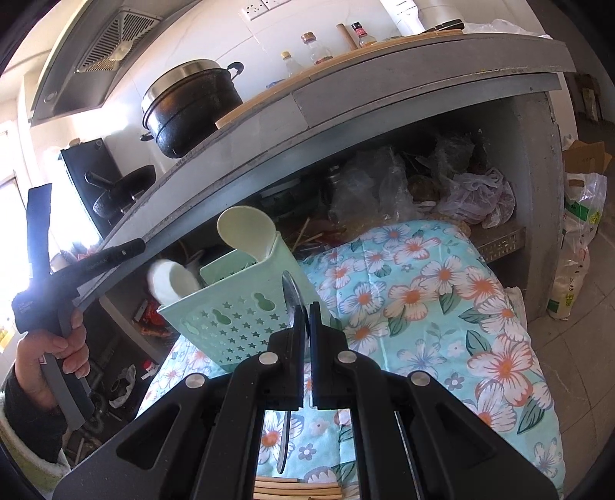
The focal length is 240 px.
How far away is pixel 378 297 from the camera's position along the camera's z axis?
28.4cm

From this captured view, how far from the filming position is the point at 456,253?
28.0 centimetres

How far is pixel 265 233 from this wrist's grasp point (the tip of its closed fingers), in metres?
0.11

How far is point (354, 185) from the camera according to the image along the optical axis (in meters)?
0.53

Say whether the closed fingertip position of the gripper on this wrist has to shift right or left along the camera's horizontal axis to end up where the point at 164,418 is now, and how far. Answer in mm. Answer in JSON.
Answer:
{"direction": "left", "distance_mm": 43}

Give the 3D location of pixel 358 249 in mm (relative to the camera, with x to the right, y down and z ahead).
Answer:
(94, -9, 409)

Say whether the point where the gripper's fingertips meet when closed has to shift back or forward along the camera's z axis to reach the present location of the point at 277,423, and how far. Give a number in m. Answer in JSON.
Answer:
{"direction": "forward", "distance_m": 0.064}

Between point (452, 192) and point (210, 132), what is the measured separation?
0.61 metres

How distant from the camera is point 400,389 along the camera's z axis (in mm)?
64

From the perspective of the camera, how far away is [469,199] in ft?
1.46

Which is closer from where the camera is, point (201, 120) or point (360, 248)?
point (360, 248)

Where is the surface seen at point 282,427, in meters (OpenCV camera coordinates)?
(-0.022, 0.171, 0.187)

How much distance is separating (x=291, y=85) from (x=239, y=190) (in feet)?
0.66

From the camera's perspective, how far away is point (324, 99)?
0.850ft

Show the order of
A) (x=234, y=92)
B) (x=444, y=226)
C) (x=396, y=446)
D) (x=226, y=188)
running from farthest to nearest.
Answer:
(x=234, y=92), (x=226, y=188), (x=444, y=226), (x=396, y=446)

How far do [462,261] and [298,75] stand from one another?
34.5 cm

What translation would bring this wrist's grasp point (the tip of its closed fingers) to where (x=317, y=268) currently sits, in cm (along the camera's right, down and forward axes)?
(2.1, -1.1, 29.6)

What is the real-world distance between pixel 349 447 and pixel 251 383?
15.8 centimetres

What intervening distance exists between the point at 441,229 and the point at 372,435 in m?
0.37

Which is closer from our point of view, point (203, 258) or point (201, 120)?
point (201, 120)

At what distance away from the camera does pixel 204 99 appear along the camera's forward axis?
44.9 cm

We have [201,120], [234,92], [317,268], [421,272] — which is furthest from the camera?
[234,92]

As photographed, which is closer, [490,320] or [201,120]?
[490,320]

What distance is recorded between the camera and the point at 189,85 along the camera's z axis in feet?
1.37

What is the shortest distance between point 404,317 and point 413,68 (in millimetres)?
315

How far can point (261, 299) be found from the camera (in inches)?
8.69

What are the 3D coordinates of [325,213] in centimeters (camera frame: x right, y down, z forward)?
(6.9, -13.5, 77.8)
